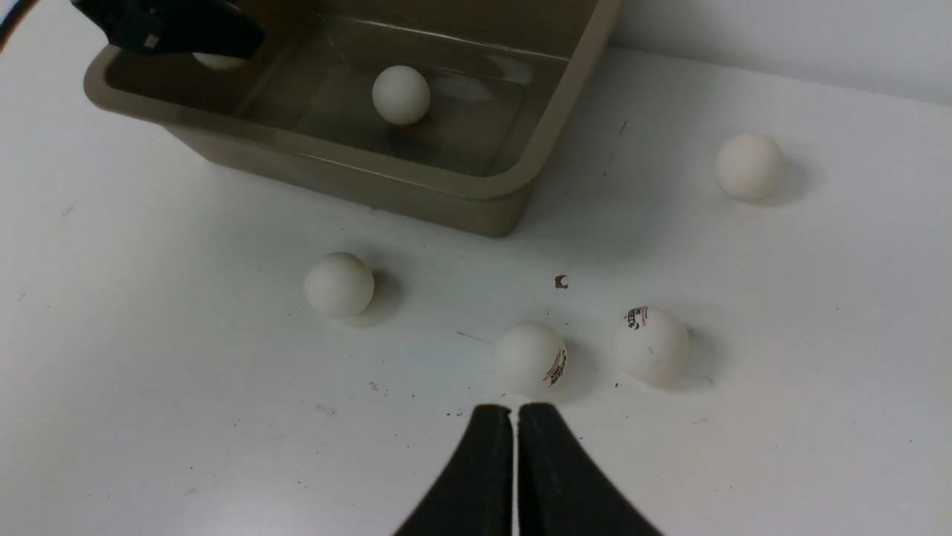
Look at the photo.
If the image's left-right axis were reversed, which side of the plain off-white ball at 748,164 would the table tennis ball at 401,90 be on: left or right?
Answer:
Right
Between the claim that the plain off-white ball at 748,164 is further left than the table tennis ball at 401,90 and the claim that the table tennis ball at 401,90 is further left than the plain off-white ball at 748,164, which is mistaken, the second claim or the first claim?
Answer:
The first claim
